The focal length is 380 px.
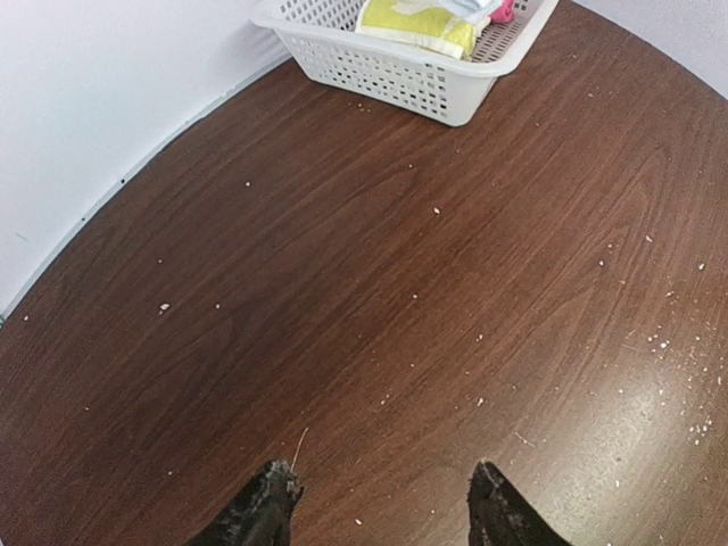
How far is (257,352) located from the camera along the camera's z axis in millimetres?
283

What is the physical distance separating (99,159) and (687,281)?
0.632 m

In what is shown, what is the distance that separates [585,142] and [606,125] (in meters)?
0.050

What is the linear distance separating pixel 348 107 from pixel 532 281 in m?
0.255

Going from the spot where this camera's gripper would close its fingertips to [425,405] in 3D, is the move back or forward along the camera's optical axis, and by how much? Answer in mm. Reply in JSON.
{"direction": "forward", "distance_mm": 167}

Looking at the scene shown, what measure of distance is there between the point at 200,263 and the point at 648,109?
0.538 metres

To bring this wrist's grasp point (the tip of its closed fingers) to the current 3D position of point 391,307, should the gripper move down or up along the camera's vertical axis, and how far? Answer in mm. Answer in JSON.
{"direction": "up", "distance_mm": 36}

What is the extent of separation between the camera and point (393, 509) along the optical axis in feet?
0.767

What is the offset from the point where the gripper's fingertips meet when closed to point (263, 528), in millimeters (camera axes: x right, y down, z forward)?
(-27, 3, -19)

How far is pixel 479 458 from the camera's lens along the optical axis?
24.2 centimetres

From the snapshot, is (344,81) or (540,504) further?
(344,81)

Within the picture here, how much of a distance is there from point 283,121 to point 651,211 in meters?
0.389

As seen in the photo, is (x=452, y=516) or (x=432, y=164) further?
(x=432, y=164)

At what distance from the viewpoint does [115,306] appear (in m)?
0.308

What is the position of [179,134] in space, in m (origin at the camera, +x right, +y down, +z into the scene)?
(-0.227, -0.175, 0.385)

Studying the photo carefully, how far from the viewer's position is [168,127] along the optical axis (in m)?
0.399

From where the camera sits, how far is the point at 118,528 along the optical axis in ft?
0.755

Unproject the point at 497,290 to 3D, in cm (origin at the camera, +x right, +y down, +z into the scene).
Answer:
(9.7, 0.5, 28.8)

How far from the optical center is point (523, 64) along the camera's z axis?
39.2 centimetres

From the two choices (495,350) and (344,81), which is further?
(344,81)

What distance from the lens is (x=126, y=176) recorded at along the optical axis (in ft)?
1.248

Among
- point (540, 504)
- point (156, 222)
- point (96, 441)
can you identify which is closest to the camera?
point (540, 504)

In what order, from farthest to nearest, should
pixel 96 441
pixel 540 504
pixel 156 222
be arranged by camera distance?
pixel 156 222
pixel 96 441
pixel 540 504

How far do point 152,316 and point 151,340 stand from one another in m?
0.022

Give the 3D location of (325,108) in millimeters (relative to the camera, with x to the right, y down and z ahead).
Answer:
(-51, -187, 376)

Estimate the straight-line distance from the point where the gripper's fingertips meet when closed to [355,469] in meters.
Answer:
0.172

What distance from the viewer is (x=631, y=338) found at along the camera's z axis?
0.263 m
